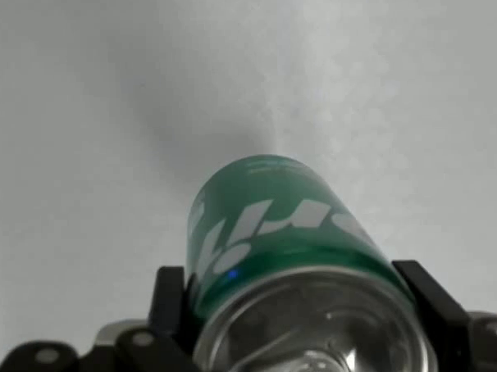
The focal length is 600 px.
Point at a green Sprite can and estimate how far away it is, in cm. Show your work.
Position in the image: (312, 338)
Edges: (189, 295), (406, 287)
Apparent span = √((406 − 189)² + (295 − 287)²) = 217 px
Real span ≈ 5.1 cm
Depth = focal length × real span / apparent span = 600 × 5.1 / 217 = 14.1 cm
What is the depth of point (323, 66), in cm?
27.0
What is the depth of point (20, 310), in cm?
30.3
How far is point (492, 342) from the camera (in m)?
0.119
